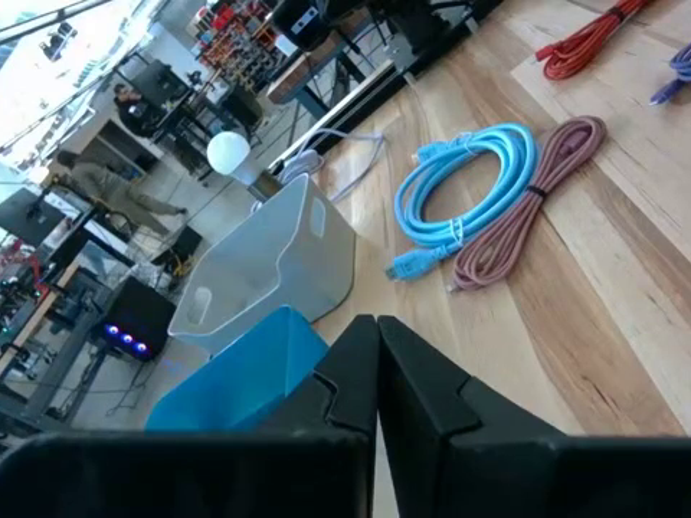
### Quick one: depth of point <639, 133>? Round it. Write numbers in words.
Thirty-one centimetres

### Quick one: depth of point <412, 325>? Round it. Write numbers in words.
Thirty-five centimetres

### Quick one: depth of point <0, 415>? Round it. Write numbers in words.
Two hundred ninety-one centimetres

